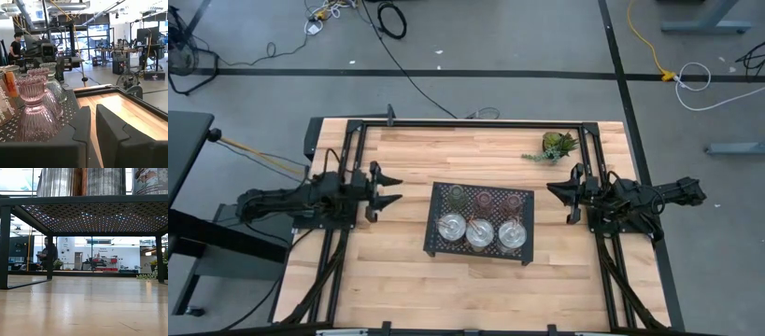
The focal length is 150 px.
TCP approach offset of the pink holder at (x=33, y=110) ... 3 in
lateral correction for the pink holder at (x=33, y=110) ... Left
